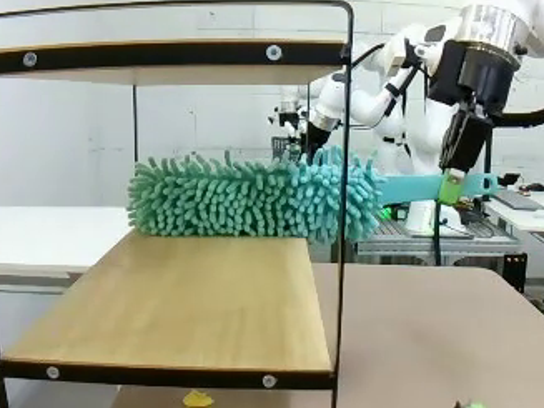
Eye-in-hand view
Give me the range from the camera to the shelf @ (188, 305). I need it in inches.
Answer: 16.8
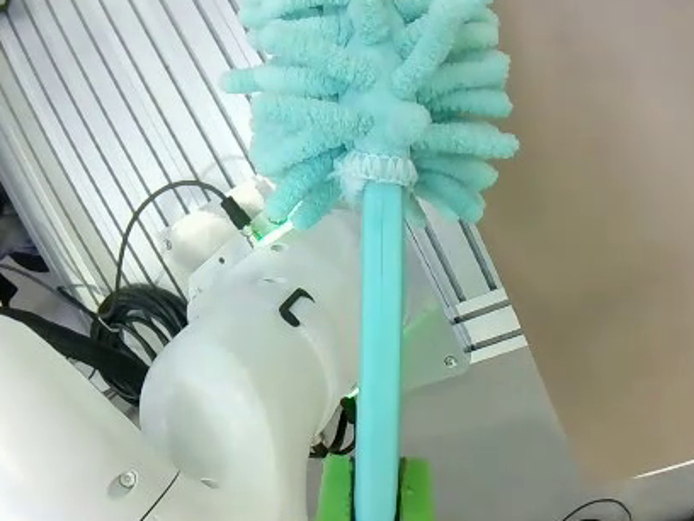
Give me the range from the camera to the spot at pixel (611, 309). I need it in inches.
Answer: 13.6
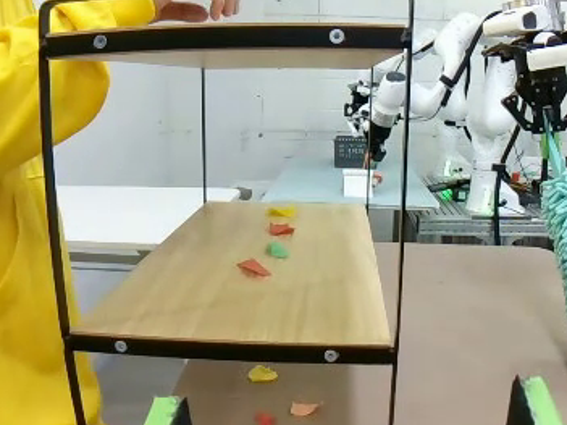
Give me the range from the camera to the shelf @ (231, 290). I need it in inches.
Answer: 16.4
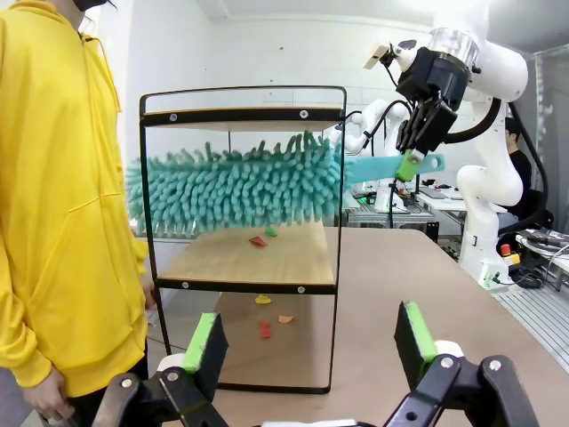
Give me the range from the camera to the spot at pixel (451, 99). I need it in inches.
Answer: 13.0
